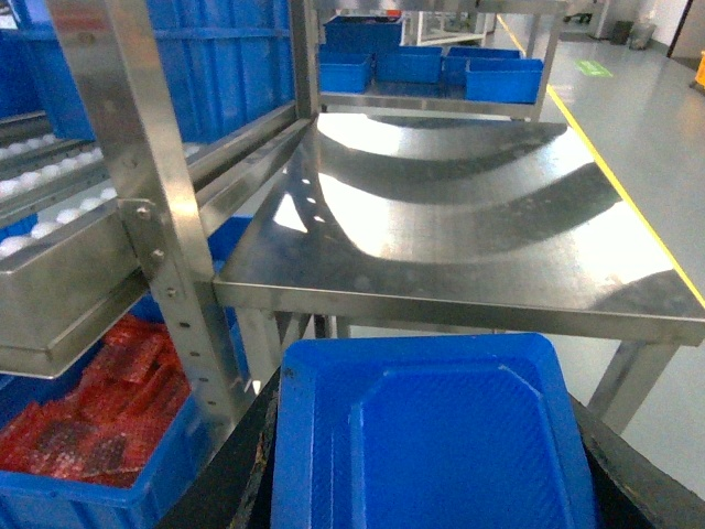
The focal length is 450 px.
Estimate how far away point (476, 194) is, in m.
0.698
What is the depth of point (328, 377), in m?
0.071
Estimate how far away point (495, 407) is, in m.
0.070
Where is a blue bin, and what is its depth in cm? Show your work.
Pixel: (430, 442)
Opposite edges: (277, 430), (577, 430)
Size in pixels = 577 − 277 = 300 px
True size ≈ 4.6 cm
Depth = focal length × true size / size in pixels = 450 × 4.6 / 300 = 6.9 cm
